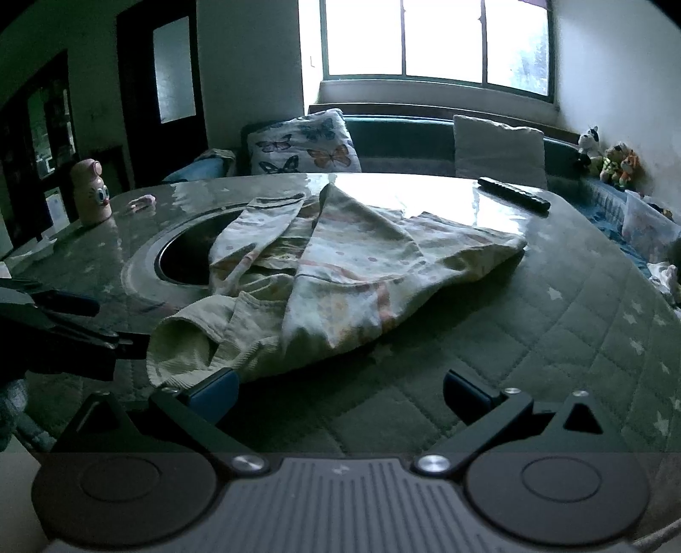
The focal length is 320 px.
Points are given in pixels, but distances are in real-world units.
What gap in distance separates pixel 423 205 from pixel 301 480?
19.47 inches

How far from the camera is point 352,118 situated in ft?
5.90

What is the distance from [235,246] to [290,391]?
0.20 metres

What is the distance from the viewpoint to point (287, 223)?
0.41 meters

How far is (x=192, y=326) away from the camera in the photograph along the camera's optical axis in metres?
0.18

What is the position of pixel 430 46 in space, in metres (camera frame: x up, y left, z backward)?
(2.107, -0.754, -1.985)

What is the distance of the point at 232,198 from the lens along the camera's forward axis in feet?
1.85

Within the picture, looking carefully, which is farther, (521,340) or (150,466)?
(521,340)

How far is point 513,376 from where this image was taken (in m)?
0.20

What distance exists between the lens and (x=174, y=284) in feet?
1.05

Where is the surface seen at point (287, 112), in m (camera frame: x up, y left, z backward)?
(1.246, 0.368, -1.879)

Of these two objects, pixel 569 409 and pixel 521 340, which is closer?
pixel 569 409

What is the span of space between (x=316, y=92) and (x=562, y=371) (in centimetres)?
256.9

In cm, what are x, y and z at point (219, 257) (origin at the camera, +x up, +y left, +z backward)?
(4.1, 13.2, -32.2)

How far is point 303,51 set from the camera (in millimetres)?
1676

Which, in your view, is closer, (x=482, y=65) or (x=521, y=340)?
(x=521, y=340)

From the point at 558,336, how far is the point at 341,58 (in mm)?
2875

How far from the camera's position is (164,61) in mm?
1897

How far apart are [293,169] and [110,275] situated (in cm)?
143.7

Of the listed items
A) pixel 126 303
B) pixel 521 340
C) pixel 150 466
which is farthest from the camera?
pixel 126 303

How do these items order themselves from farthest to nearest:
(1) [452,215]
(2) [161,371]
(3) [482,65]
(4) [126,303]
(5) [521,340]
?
(3) [482,65] → (1) [452,215] → (4) [126,303] → (5) [521,340] → (2) [161,371]

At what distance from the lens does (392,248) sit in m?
0.34

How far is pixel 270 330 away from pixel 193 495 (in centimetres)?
19.6
